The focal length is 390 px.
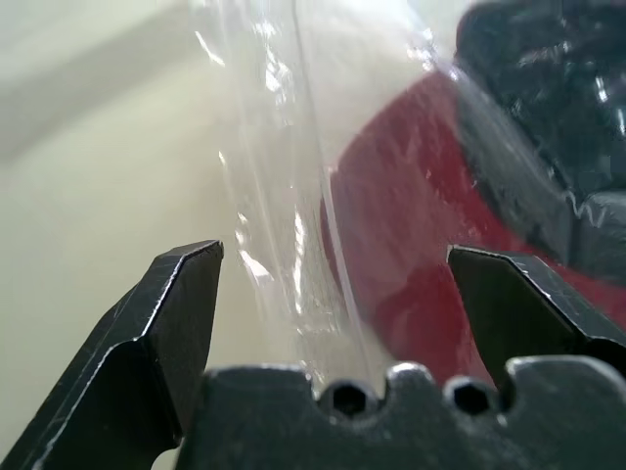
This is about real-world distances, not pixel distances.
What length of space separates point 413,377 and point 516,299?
0.03 metres

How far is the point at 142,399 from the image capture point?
0.198 feet

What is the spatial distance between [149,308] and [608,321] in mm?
74

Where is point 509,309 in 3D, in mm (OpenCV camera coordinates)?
(40, 15, 75)

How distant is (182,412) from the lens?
2.55 inches

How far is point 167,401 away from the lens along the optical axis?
6.2 centimetres

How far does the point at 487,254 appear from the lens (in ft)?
0.27

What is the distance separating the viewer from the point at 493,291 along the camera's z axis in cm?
8.1

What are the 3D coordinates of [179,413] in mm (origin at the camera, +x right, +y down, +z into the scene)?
(-21, 30, 64)

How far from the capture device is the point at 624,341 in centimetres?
5.8

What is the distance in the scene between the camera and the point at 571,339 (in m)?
0.06

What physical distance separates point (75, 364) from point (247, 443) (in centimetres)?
2.9

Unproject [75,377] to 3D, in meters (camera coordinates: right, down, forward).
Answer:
(-0.033, 0.020, 0.053)

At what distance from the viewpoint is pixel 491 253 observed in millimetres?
82

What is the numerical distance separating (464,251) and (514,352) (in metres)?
0.03

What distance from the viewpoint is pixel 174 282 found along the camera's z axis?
70 millimetres
